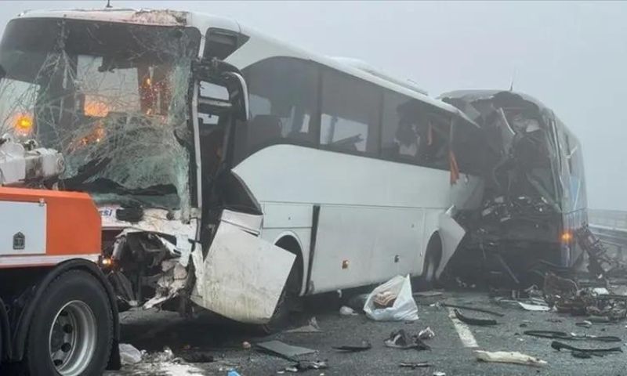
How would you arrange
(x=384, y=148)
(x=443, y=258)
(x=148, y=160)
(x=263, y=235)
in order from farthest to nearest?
(x=443, y=258) → (x=384, y=148) → (x=263, y=235) → (x=148, y=160)

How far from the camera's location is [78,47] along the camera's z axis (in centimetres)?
725

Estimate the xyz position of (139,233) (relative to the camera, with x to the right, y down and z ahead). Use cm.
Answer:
(-163, 42, 672)

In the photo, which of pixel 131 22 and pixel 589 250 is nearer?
pixel 131 22

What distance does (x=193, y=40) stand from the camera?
716cm

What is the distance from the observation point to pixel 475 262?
14.7m

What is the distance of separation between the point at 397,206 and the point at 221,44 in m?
5.71

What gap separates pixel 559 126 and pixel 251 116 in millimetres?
9495

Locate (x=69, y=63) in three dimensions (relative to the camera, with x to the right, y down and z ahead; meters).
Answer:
(-2.46, -1.25, 7.19)

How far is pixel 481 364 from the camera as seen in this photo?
7.38m

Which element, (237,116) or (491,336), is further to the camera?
(491,336)

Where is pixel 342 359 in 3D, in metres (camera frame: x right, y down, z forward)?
(0.30, 1.81, 7.57)

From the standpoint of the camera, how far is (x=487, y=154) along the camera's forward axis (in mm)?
15367

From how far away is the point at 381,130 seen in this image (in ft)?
38.1

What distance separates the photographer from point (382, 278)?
39.1 feet

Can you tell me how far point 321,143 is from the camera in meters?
9.74

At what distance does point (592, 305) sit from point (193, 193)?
6.98m

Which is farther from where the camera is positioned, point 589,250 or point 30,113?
point 589,250

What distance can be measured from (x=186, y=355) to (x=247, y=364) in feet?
2.30

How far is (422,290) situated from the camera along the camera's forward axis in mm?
14391

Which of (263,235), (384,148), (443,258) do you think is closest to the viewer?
(263,235)

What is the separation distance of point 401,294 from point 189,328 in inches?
124

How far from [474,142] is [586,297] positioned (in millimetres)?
5131
